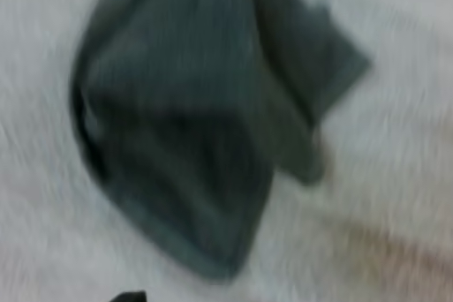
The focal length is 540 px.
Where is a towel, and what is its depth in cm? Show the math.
Pixel: (196, 125)
Endpoints: (98, 3), (306, 183)
Span in pixels = sqrt((306 - 98)^2 + (183 - 3)^2) = 275 px
True span ≈ 15.1 cm
Distance = focal length * true span / span in pixels = 540 * 15.1 / 275 = 29.7 cm
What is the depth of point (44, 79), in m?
0.298
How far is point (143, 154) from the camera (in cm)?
28.4
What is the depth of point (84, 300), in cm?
28.3
